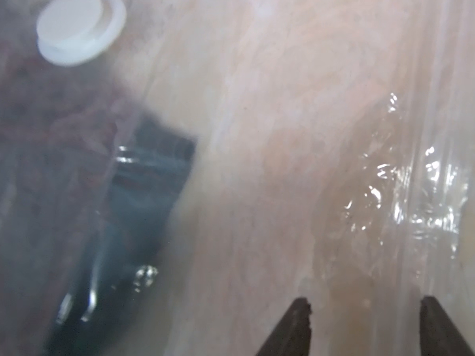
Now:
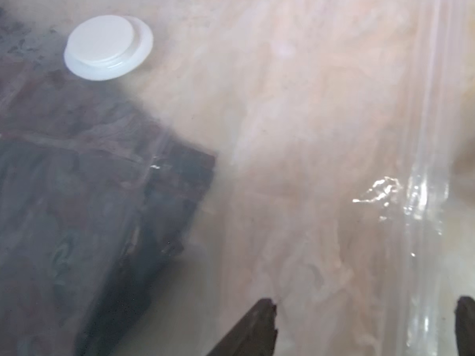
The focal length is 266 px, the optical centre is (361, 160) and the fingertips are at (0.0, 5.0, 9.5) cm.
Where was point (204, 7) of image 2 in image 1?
out of view
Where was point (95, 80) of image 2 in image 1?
[66, 64]
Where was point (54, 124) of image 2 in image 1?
[29, 116]
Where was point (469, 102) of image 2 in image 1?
out of view
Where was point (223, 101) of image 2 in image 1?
[203, 76]
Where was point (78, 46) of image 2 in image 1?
[47, 28]
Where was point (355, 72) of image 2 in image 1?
[349, 29]
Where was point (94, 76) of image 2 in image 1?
[65, 60]
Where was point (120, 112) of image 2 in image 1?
[93, 98]
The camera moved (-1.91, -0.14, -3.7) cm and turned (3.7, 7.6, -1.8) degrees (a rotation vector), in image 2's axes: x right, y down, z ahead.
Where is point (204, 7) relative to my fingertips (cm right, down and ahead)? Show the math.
Same point in image 1: out of view, so can't triangulate
Depth ≈ 21.3 cm
Right of the camera ≈ -12.6 cm
Down from the camera ≈ -11.5 cm
From the fingertips = (right, down, depth) − fingertips = (-12.6, -11.5, 21.3) − (0.0, 5.0, 9.5) = (-12.6, -16.5, 11.8) cm
Between the fingers? no
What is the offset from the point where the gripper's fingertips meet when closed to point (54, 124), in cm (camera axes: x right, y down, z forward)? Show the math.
Same point in image 1: (29, 116)
Lens distortion: small
With the camera's turn undone = (29, 116) rotated by (-3.7, -7.6, 1.8) degrees = (-73, 113)
Disparity in x = -73 − 54 = -127 px
Pixels from centre = -73 − 361 = -434 px
Depth = (focal length × move right − pixels from centre × move ahead) / disparity = (266 × (-1.91) − (-434) × (-3.7)) / (-127) = (-508.06 − 1605.8) / (-127) = -2113.86 / (-127) = 16.6 cm
Right of the camera ≈ -19.3 cm
Down from the camera ≈ -2.1 cm
From the fingertips = (right, down, depth) − fingertips = (-19.3, -2.1, 16.6) − (0.0, 5.0, 9.5) = (-19.3, -7.1, 7.1) cm
Between the fingers? no
